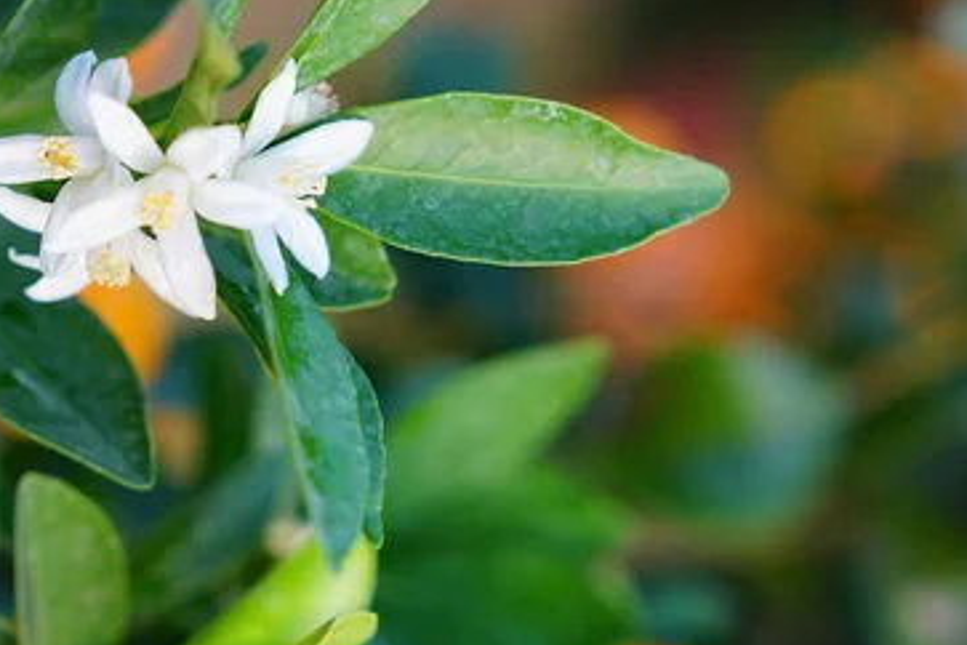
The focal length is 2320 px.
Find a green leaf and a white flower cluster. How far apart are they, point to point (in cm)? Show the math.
Green leaf: at (515, 179), depth ≈ 27.1 cm
White flower cluster: at (163, 185), depth ≈ 25.8 cm
Offset in the image plane ≈ 4.1 cm
Depth offset = 27.1 − 25.8 = 1.3 cm
Straight-line distance = √(offset in the image plane² + depth offset²) = √(4.1² + 1.3²) = 4.3 cm
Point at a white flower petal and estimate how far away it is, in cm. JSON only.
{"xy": [187, 267], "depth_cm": 26.2}
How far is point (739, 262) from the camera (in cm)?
66.2
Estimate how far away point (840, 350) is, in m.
0.540
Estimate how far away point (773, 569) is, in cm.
50.0
